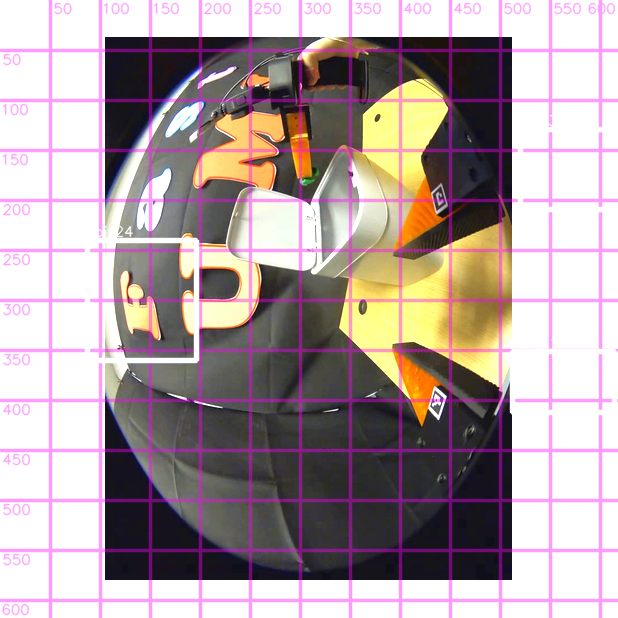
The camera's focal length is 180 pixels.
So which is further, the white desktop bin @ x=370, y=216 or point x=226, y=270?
Of the white desktop bin @ x=370, y=216 and point x=226, y=270, the one with the larger depth is point x=226, y=270.

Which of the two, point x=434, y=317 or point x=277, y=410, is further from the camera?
Depth comparison of point x=434, y=317 and point x=277, y=410: the farther is point x=277, y=410.

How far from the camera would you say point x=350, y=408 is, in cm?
The range from the camera to point x=350, y=408 is 72.0 cm.

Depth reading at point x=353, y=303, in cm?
The distance between the lens and point x=353, y=303 is 73.7 cm.

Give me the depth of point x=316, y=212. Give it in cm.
The estimated depth of point x=316, y=212 from the camera is 41.2 cm.

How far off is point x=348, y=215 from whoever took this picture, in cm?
The estimated depth of point x=348, y=215 from the camera is 45.7 cm.

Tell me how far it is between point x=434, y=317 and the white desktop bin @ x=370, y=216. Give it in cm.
The distance of point x=434, y=317 from the white desktop bin @ x=370, y=216 is about 32.6 cm.

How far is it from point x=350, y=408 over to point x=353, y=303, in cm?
The distance of point x=350, y=408 from point x=353, y=303 is about 47.8 cm.

